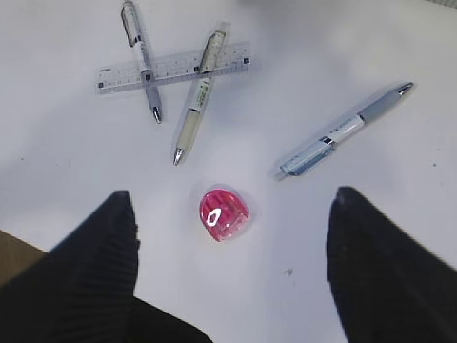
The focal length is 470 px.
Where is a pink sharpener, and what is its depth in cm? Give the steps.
Location: (224, 212)
Endpoints: (206, 193), (237, 231)
Size in pixels = sqrt((237 - 206)**2 + (231 - 193)**2) = 49 px
Actual size ~ 4.2 cm
Depth = focal length * actual size / size in pixels = 470 * 4.2 / 49 = 40.3 cm
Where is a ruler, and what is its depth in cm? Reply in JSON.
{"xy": [181, 67], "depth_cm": 46.4}
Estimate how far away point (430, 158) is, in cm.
39.9
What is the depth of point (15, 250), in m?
1.278
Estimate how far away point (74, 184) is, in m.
0.462
